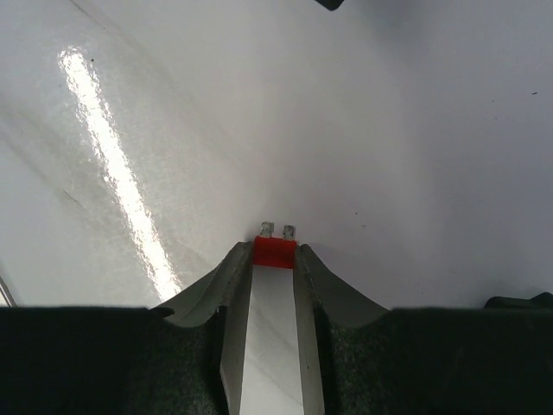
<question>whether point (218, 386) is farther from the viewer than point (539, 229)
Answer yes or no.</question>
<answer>no</answer>
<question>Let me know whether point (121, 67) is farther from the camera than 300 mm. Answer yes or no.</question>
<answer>no</answer>
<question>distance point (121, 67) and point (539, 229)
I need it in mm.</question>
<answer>about 198 mm</answer>
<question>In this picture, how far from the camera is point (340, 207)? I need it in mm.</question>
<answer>about 151 mm</answer>
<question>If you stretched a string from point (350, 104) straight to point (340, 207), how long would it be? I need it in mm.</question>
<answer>about 44 mm</answer>
